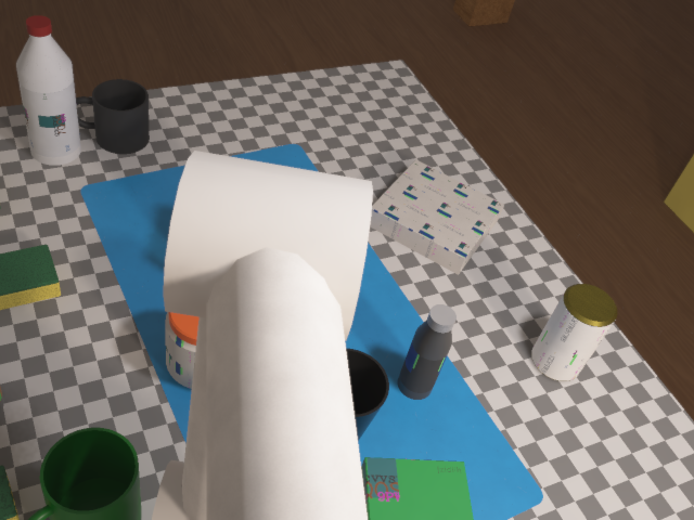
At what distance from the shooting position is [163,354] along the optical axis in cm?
91.7

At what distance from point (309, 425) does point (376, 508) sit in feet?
0.94

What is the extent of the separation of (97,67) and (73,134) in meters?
1.54

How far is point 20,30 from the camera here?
256.6 cm

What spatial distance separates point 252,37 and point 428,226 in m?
1.89

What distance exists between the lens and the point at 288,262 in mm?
458

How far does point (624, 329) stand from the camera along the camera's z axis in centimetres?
208.8

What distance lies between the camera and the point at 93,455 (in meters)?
0.76

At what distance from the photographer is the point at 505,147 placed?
2563mm

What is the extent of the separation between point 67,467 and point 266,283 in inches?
16.77

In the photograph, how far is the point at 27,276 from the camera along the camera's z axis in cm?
92.3

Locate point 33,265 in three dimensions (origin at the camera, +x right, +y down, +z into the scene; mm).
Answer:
(-383, 7, 935)

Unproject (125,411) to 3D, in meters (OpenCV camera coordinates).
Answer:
(-0.248, 0.169, 0.859)

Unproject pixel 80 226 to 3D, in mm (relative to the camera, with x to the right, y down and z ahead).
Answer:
(-358, -44, 1034)

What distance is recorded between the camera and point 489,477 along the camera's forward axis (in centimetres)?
87.8

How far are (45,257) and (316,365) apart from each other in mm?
638

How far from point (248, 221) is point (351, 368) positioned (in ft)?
1.42

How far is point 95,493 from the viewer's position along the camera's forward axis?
0.79 m
